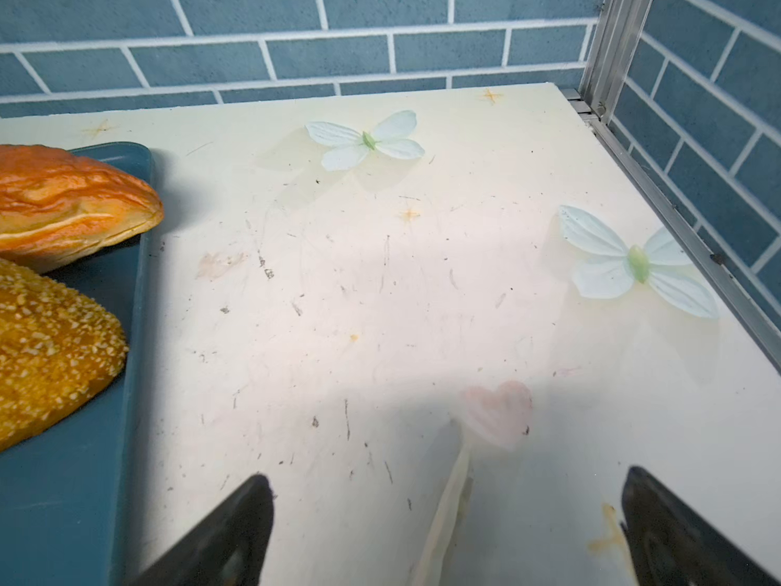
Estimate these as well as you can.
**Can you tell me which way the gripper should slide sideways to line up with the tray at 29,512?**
left

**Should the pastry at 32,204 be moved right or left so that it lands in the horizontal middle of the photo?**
right

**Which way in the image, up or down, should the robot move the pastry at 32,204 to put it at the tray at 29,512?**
down

